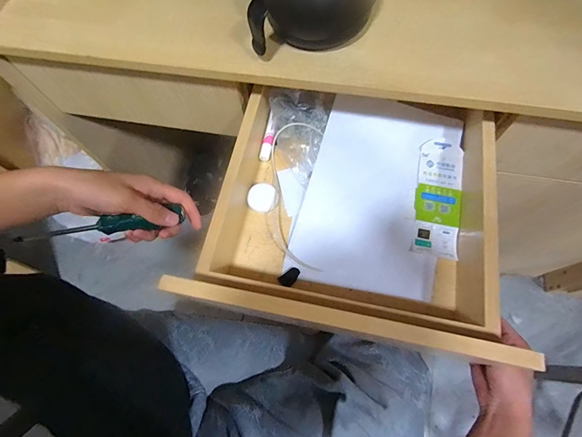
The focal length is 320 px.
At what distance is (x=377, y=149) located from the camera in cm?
50.8

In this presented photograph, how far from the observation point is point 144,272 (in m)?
1.070

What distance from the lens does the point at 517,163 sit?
505 millimetres

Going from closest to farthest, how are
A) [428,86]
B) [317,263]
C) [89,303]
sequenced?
[89,303]
[428,86]
[317,263]

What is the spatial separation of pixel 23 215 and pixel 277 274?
0.301 m

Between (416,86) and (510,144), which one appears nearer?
(416,86)

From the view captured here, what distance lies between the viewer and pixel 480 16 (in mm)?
444

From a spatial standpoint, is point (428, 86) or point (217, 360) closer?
point (428, 86)

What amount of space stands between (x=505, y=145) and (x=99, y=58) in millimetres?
604

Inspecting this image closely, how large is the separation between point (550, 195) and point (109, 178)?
689 millimetres

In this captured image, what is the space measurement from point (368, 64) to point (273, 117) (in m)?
0.173

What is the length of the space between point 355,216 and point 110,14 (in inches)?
19.27

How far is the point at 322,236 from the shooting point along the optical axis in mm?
480

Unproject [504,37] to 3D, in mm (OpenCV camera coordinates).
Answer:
(287, -243, 426)

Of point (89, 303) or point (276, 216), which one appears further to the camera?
point (276, 216)

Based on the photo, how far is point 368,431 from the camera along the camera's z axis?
35.9cm

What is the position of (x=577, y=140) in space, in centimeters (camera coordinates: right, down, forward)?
(39.4, -10.7, 43.7)

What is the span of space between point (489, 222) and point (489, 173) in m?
0.074

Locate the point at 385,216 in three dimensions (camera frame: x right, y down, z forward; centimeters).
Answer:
(14.2, -0.3, 47.9)

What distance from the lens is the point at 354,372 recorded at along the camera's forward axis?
40.4cm

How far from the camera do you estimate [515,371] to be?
37.3cm

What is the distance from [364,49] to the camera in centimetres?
42.6

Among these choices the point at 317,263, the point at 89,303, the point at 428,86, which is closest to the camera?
the point at 89,303
